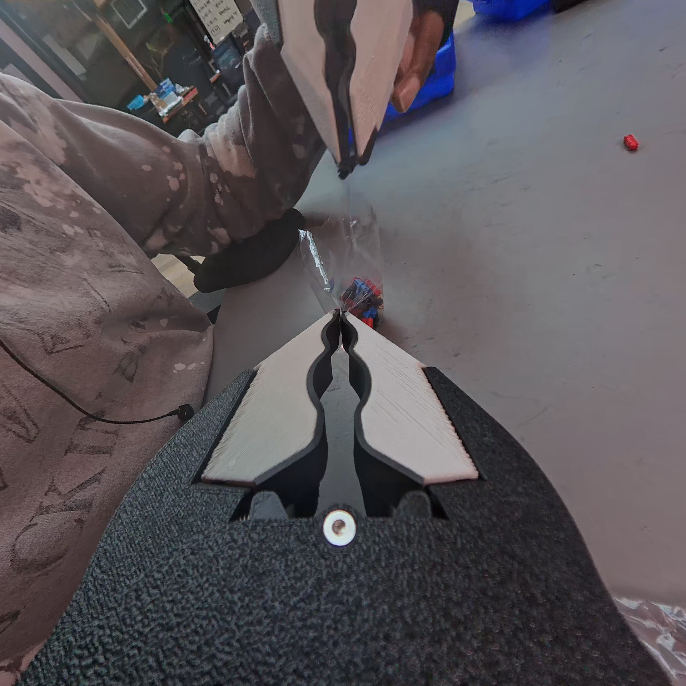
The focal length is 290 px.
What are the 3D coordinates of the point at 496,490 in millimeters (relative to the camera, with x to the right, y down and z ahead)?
(33, 32, 62)

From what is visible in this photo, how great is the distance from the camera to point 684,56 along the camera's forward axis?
0.226m

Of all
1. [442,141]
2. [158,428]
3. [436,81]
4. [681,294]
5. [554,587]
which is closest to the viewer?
[554,587]

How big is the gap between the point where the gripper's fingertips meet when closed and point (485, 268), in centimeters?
12.1

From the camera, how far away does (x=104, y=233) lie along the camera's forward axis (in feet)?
0.827

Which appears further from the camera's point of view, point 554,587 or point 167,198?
point 167,198

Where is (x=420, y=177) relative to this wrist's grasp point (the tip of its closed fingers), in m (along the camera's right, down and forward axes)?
(0.083, -0.164, 0.158)

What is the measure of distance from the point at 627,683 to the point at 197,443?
83 millimetres

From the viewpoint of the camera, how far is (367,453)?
0.230 ft

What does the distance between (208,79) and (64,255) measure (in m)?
4.738

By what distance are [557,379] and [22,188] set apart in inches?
14.95

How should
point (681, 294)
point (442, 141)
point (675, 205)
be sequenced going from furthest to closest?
point (442, 141) → point (675, 205) → point (681, 294)

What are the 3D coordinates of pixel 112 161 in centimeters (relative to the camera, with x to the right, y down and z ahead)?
(-21.9, -17.3, 27.4)

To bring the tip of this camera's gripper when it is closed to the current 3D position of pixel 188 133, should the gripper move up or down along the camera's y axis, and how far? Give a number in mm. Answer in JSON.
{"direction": "up", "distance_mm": 223}

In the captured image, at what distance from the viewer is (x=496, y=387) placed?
6.17 inches

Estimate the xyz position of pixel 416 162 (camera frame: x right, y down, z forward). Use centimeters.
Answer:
(8.5, -20.9, 33.3)

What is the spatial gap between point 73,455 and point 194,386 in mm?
94

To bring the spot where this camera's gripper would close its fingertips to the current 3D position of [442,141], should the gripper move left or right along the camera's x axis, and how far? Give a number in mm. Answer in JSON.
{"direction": "right", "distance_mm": 114}

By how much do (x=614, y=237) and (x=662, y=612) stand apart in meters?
0.179

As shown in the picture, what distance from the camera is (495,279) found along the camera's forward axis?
7.69 inches

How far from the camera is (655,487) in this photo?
11.0 cm

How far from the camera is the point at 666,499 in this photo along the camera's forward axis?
0.351 ft

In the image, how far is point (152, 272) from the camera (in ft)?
0.924

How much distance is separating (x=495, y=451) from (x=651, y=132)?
0.281 meters

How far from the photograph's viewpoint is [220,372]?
0.286m

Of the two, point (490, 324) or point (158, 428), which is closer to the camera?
point (490, 324)

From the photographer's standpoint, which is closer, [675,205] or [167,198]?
[675,205]
